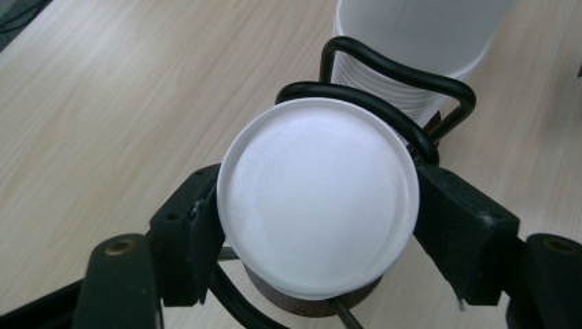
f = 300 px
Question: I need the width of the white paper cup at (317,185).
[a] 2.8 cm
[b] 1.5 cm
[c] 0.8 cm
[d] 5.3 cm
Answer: d

